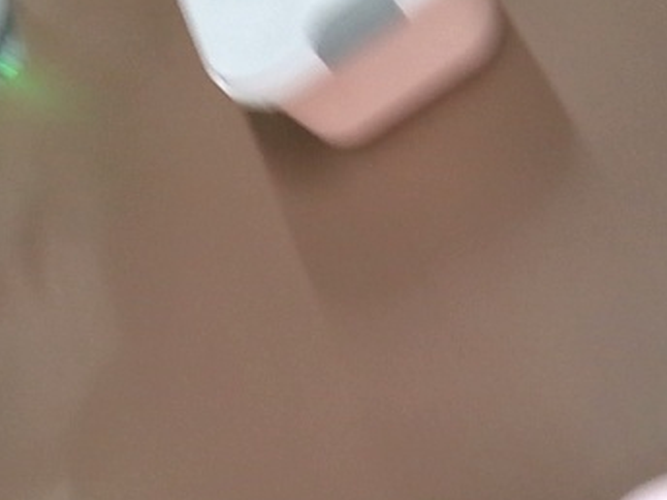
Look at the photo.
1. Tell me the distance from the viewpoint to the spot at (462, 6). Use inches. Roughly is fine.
That's 24 in.
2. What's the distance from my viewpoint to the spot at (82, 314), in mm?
It's roughly 820 mm from the lens.
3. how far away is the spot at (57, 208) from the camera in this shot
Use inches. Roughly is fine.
The depth is 35 in.
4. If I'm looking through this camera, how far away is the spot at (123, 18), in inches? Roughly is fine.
That's 37 in.
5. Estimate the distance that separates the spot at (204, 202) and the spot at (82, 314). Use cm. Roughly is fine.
My estimate is 19 cm.
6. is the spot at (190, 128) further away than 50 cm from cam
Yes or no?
Yes.
